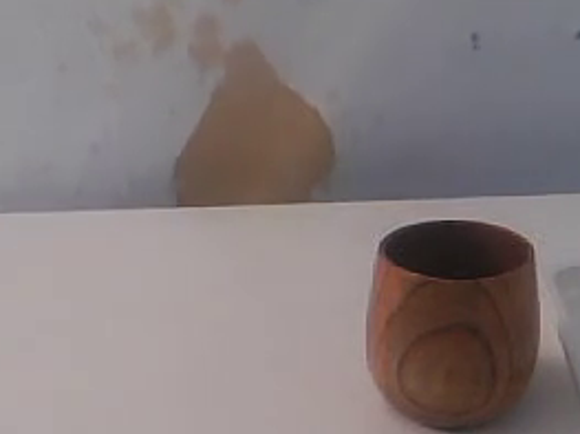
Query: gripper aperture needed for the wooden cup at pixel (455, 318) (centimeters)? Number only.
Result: 7.2
